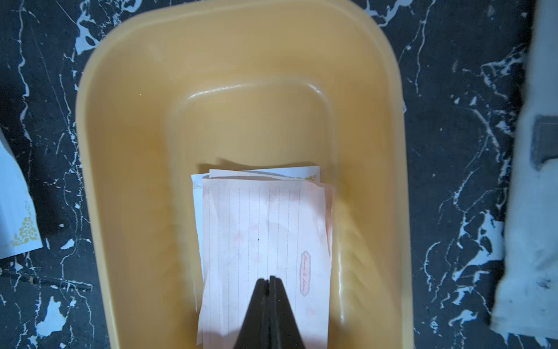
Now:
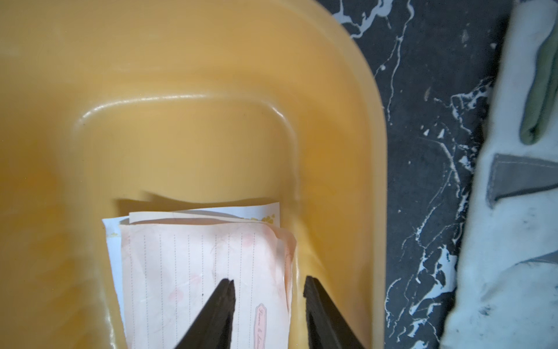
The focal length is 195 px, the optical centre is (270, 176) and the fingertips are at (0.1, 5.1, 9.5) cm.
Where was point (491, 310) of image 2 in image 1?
[551, 282]
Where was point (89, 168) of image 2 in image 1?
[183, 141]
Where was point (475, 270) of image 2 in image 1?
[524, 233]
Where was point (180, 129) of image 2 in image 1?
[244, 109]
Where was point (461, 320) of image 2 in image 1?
[514, 290]
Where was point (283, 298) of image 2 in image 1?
[325, 245]
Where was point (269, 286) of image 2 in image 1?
[312, 234]
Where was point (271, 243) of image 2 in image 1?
[313, 197]
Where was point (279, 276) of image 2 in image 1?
[321, 225]
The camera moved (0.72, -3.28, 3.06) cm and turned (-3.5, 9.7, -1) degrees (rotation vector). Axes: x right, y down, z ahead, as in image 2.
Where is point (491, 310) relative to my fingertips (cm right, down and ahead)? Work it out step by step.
In image 1: (551, 282)
Lens distortion: small
Corrected for the turn = (551, 282) rotated by (3.5, -9.7, 1) degrees = (462, 253)
Parallax in y = 253 − 310 = -57 px
Pixels from centre = 253 − 176 = 77 px
Depth = (focal length × move down − pixels from centre × move ahead) ÷ parallax = (195 × (-3.28) − 77 × 3.06) ÷ (-57) = (-639.6 − 235.62) ÷ (-57) = -875.22 ÷ (-57) = 15.4 cm
Right of the camera ≈ 17.5 cm
Down from the camera ≈ 9.8 cm
Offset = (right, down, depth) − fingertips = (17.5, 9.8, 15.4) − (0.1, 5.1, 9.5) = (17.4, 4.7, 5.9) cm
If I closed now, would that point be between the fingertips? no
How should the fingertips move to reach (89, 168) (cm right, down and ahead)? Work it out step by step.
In image 1: (183, 141)
Lens distortion: small
Corrected for the turn = (183, 141) rotated by (3.5, -9.7, 1) degrees = (139, 122)
Parallax in x = 139 − 89 = 50 px
Pixels from centre = 139 − 270 = -131 px
Depth = (focal length × move right − pixels from centre × move ahead) ÷ parallax = (195 × 0.72 − (-131) × 3.06) ÷ 50 = (140.4 − (-400.86)) ÷ 50 = 541.26 ÷ 50 = 10.8 cm
Right of the camera = (x − centre x) × depth ÷ focal length = (89 − 270) × 10.8 ÷ 195 = -10.0 cm
Down from the camera = (y − centre y) × depth ÷ focal length = (168 − 176) × 10.8 ÷ 195 = -0.4 cm
Offset = (right, down, depth) − fingertips = (-10.0, -0.4, 10.8) − (0.1, 5.1, 9.5) = (-10.1, -5.5, 1.3) cm
If I closed now, would that point be between the fingertips? no
